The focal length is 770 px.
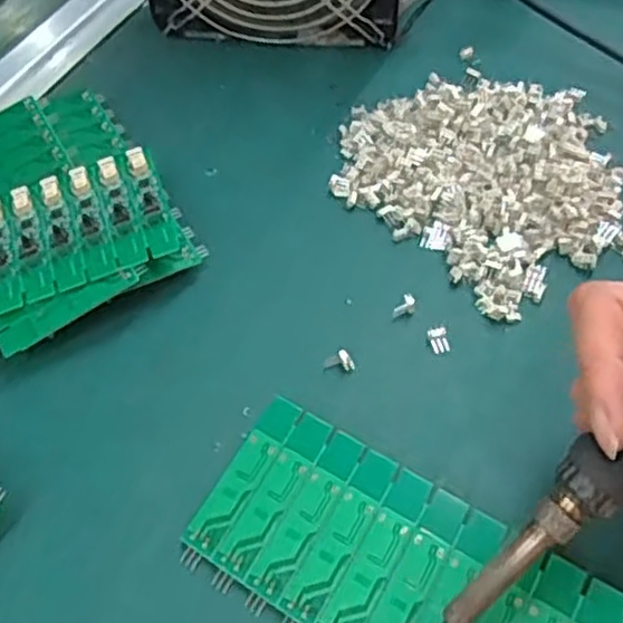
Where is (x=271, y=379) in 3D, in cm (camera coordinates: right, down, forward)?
(-1.7, 2.7, 32.5)

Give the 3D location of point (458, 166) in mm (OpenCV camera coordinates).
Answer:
(73, -72, 375)

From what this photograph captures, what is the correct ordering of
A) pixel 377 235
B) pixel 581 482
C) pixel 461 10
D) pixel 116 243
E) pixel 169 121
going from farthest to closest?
pixel 461 10, pixel 169 121, pixel 377 235, pixel 116 243, pixel 581 482

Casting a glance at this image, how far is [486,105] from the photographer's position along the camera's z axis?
0.401 m

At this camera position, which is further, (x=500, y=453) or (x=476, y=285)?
(x=476, y=285)

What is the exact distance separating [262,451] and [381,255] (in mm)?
114

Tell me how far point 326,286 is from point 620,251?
0.136 meters

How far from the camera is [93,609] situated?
27.9 cm

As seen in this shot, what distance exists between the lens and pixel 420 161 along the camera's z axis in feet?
1.248

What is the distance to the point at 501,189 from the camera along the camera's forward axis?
36.5 cm

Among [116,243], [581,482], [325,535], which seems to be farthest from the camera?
[116,243]

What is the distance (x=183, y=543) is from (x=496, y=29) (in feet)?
1.125

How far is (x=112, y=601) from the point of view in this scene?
0.279m

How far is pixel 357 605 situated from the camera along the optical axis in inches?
10.58

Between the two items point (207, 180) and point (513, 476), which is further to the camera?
point (207, 180)

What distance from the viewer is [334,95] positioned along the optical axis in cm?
43.1

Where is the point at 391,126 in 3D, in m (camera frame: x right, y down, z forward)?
(0.041, -0.096, 0.388)

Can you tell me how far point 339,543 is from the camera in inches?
10.95

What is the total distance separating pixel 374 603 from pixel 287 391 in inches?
3.49

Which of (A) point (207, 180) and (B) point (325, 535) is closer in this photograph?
(B) point (325, 535)

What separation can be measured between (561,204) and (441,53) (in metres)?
0.140

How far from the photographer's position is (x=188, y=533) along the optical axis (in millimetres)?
285

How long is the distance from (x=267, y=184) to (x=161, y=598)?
0.201 m
